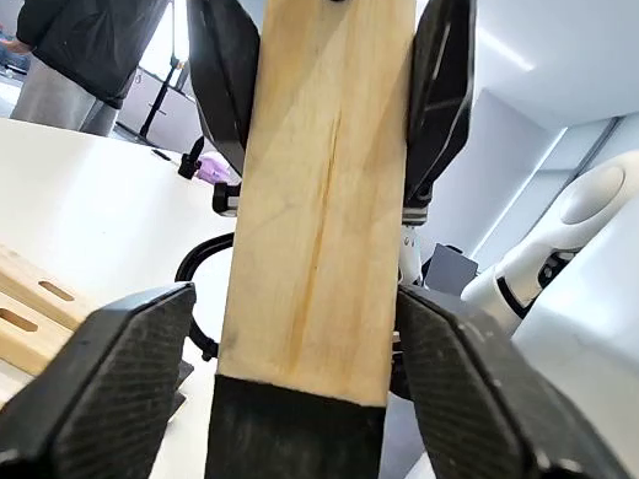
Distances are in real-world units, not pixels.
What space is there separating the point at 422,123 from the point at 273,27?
0.164 feet

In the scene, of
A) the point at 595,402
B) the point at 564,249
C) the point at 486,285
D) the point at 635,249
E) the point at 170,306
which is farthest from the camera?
the point at 486,285

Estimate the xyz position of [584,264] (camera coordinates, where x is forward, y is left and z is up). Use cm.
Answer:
(16.0, -10.9, -1.1)

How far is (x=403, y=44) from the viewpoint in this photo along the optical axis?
105 millimetres

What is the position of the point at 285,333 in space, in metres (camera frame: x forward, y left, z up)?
(0.091, 0.009, -0.024)

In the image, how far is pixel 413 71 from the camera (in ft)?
0.34

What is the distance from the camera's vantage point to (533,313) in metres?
0.17

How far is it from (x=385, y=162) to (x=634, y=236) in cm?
11.1

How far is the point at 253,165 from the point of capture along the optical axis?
0.10 metres

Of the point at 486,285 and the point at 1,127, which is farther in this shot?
the point at 1,127

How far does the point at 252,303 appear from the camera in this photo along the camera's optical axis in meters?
0.09

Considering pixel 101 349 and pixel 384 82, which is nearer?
pixel 101 349

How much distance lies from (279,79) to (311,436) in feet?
0.31

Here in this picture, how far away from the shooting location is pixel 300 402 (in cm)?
8.7

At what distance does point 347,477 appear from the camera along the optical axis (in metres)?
0.08

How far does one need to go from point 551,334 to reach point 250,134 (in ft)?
0.43

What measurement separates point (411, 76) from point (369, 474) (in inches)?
3.95

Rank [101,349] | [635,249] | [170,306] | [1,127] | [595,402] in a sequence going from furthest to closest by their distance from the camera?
[1,127]
[635,249]
[595,402]
[170,306]
[101,349]

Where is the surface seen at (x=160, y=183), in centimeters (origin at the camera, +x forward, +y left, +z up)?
(94.2, 40.2, 14.0)

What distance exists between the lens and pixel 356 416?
0.09 m

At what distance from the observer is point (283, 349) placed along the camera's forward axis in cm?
9.0

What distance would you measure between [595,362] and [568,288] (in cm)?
4.6

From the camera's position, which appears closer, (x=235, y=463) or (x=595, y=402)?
(x=235, y=463)
